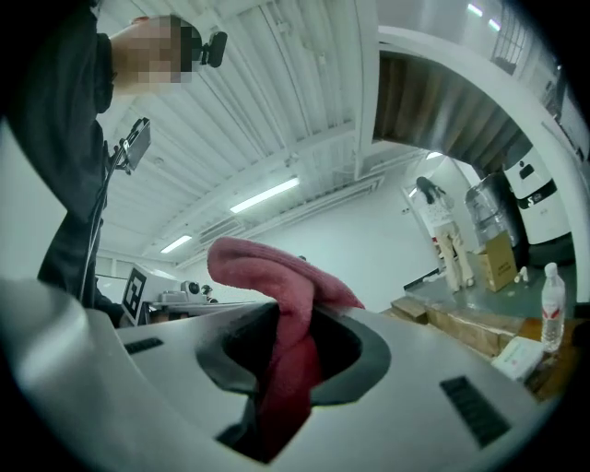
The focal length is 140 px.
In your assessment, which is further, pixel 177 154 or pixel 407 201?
pixel 407 201

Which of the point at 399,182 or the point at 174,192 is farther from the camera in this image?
the point at 399,182

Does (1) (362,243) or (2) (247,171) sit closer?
(2) (247,171)

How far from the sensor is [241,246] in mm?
100

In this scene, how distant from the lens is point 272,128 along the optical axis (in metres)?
1.504

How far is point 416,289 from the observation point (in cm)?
206.3

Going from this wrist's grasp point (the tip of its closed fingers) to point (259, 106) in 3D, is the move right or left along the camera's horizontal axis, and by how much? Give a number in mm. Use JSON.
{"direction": "left", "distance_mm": 346}

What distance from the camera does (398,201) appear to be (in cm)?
266.2

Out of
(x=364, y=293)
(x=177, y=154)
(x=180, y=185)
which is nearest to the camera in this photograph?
(x=177, y=154)

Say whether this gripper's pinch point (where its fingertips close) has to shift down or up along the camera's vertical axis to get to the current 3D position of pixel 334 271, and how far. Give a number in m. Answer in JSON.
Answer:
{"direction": "down", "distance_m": 0.739}

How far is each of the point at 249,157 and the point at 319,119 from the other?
3.572 feet

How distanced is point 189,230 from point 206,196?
131.1cm

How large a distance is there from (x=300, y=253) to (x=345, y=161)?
2.065 m

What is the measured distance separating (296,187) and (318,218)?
2.873 ft

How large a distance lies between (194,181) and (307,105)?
189.0 cm

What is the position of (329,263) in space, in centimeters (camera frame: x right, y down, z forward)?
(78.3, 63.1, 278.6)

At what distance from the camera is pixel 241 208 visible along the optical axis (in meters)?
2.245

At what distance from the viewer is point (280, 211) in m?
3.368

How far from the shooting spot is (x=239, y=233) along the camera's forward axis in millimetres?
3211

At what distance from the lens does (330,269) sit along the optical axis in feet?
9.012

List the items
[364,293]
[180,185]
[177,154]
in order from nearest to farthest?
[177,154] → [180,185] → [364,293]

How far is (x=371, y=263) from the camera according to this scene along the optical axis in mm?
2543

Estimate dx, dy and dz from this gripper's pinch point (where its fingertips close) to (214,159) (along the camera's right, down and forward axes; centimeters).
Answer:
(-104.6, -104.6, 152.6)

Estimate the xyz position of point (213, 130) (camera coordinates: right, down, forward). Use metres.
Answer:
(-0.904, -1.184, 1.271)

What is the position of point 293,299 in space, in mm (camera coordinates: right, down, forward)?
(1, 45, 89)

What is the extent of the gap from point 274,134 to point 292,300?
79.05 inches

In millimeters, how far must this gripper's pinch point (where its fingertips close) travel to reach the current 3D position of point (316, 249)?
2909
